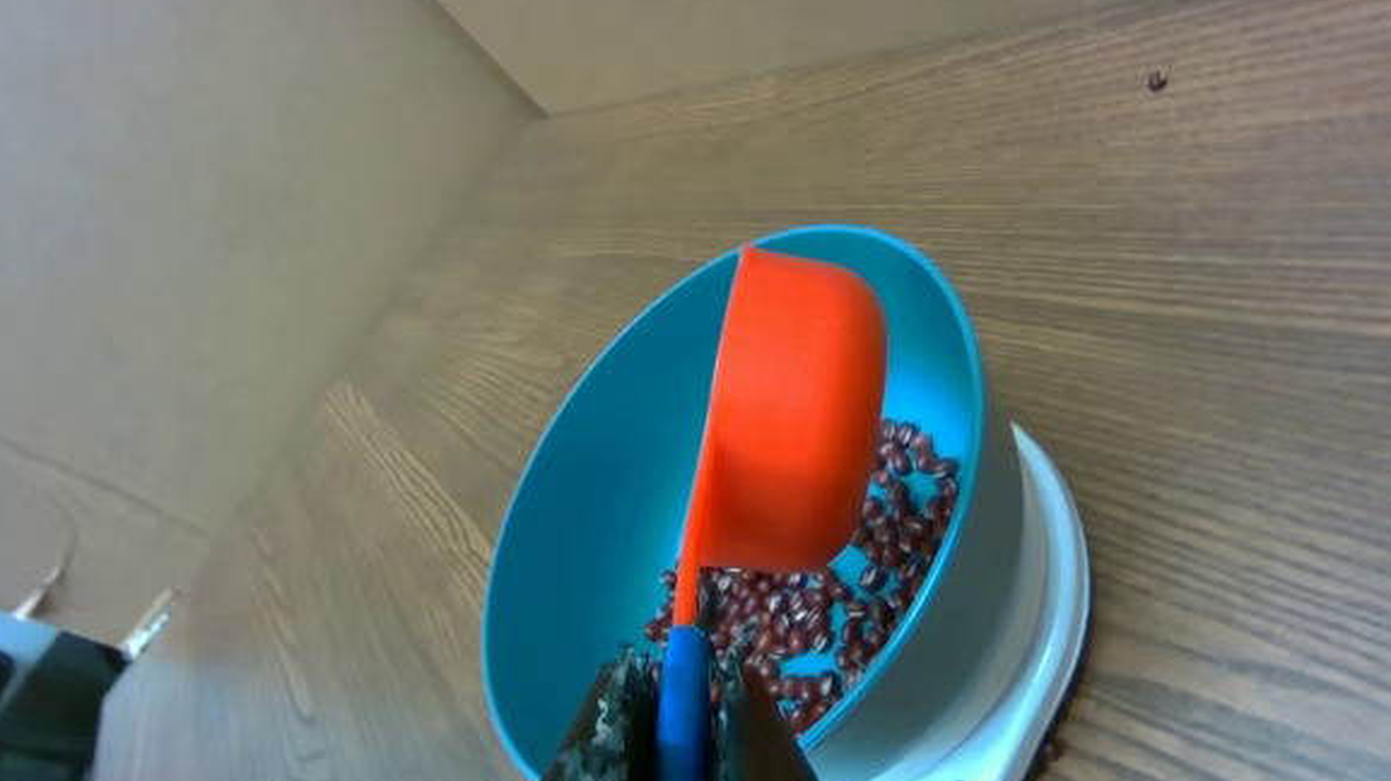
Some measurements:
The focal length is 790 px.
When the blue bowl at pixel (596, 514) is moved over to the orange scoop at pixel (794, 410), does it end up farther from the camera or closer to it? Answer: Closer.
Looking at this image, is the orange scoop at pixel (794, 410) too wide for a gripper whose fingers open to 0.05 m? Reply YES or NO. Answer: NO.
